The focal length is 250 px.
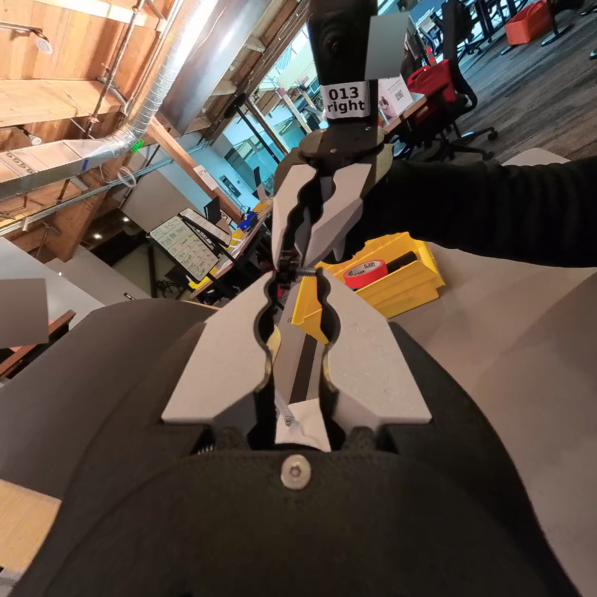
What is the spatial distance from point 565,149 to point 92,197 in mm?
6709

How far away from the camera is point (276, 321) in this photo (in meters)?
2.43

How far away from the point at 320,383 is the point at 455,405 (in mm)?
37

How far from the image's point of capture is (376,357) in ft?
0.26

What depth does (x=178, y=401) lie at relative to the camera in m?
0.07

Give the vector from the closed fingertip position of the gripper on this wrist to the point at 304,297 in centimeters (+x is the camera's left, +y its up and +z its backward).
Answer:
(-1.5, -1.2, -47.4)

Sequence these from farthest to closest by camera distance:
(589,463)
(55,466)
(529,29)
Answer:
(529,29) → (55,466) → (589,463)

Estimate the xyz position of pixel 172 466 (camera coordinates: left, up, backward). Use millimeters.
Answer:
(25, -34, -50)

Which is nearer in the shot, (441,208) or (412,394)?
(412,394)

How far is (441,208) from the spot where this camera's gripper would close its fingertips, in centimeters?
20.2

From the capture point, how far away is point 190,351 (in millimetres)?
81

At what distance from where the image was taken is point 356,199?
16.8cm

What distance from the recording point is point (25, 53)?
8.440 ft

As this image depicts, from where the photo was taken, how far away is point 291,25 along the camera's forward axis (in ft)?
16.35

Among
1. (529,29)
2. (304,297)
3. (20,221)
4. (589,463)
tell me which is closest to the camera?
(589,463)

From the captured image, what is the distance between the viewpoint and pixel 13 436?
0.30 metres

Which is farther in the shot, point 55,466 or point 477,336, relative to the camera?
point 477,336

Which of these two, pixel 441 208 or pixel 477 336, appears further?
pixel 477 336

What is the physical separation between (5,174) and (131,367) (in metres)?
3.61

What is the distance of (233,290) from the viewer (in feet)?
9.55

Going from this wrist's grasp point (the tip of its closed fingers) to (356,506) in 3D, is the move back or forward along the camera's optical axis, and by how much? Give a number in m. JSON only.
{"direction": "back", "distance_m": 0.107}

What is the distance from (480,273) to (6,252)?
5372mm

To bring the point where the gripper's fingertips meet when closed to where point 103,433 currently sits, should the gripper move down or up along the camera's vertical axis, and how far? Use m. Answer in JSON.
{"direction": "down", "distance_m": 0.047}

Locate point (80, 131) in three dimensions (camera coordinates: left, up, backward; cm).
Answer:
(338.4, 257.9, -388.0)

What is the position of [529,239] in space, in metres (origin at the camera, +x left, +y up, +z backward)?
(-0.242, 0.062, -0.263)

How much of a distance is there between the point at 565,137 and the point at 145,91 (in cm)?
439.9

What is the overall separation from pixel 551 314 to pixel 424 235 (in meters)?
0.20
